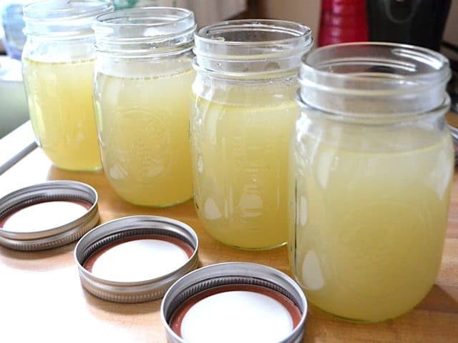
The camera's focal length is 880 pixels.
the glass mason jar @ <370, 178> grasp width: 7.5 centimeters
larger by longest dimension, the threaded jar neck @ <373, 79> vs the glass mason jar @ <370, 178>: the glass mason jar
length of the metal canning lid @ <136, 257>: 6.9 centimeters
the threaded jar neck @ <373, 79> camera distance: 40.9 centimeters
the metal canning lid @ <136, 257> vs the glass mason jar @ <370, 178> nearer: the glass mason jar
